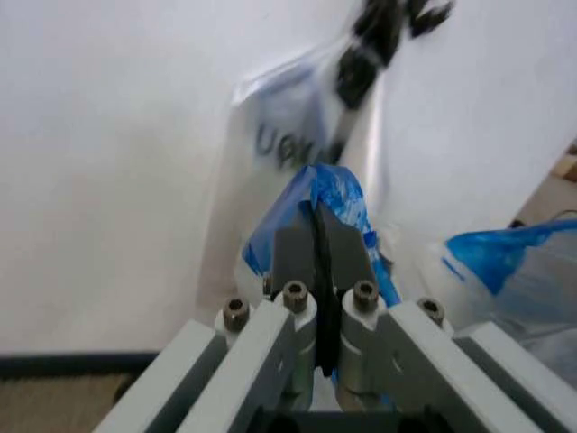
[request] closer to camera: the surface at <26, 115> or the surface at <200, 198>?
[reply] The surface at <26, 115>
[request] How far into the scene is the surface at <330, 54>, counting from the camera?
[reply] 353 millimetres
[request] How far off is the surface at <293, 271> from whoever took this picture?
[reply] 99 millimetres
[request] What's the distance from my viewpoint to the surface at <147, 273>?
[reply] 466 millimetres
[request] Measure the straight-line distance from the surface at <200, 198> to the surface at <26, 115>.
[reply] 201 millimetres
[request] What is the direct line distance between the surface at <293, 271> and the surface at <330, 54>?
[reply] 304 millimetres
[request] For this image, is the surface at <26, 106> less than 700 millimetres away from the camera? (yes/no)
[reply] Yes
